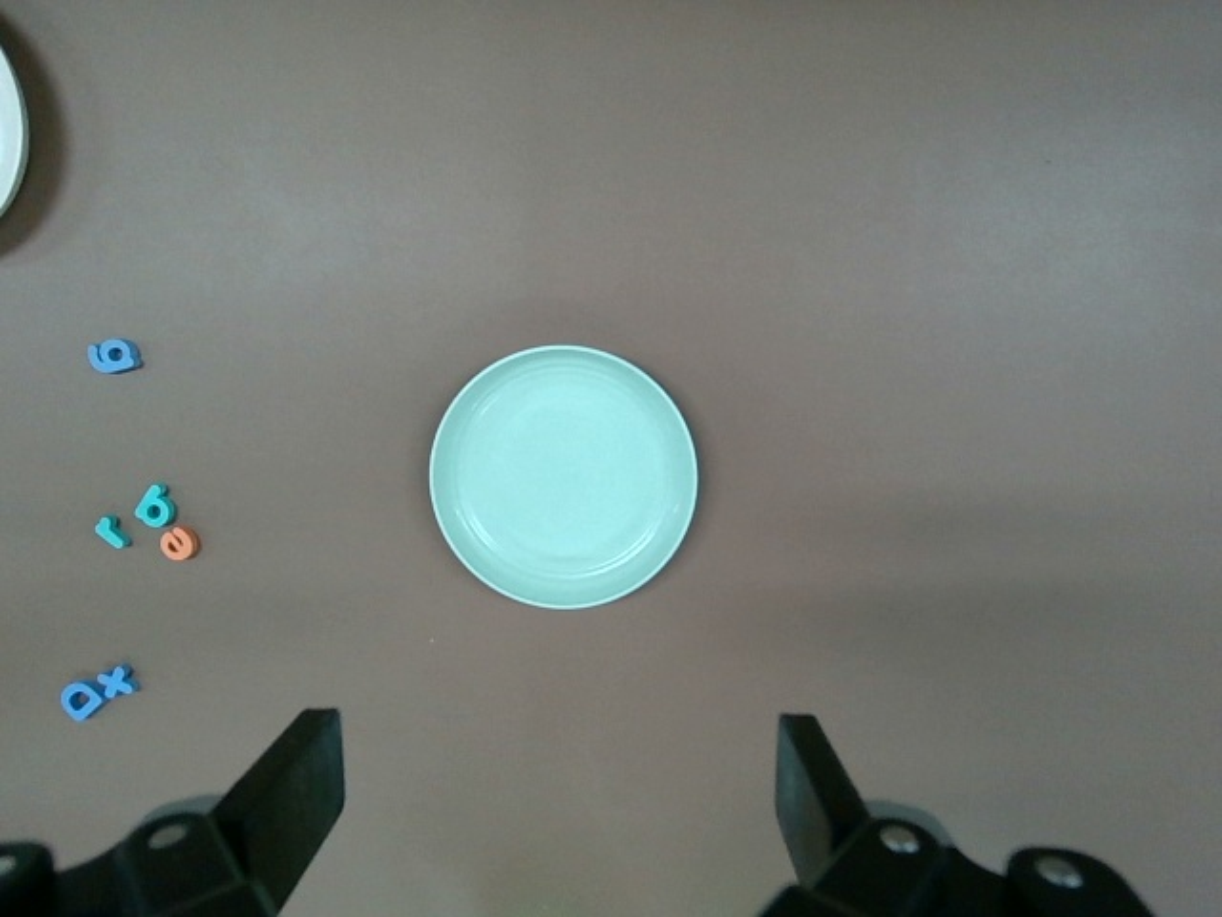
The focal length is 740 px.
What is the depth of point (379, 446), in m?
0.572
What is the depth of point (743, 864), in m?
0.627
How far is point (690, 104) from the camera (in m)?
0.525
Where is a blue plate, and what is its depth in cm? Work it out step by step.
Position in the image: (562, 467)
Edges: (430, 477), (695, 477)
Size in pixels = 695 - 430 = 265 px
Actual size ~ 19.8 cm
Depth = focal length * actual size / size in pixels = 740 * 19.8 / 265 = 55.3 cm
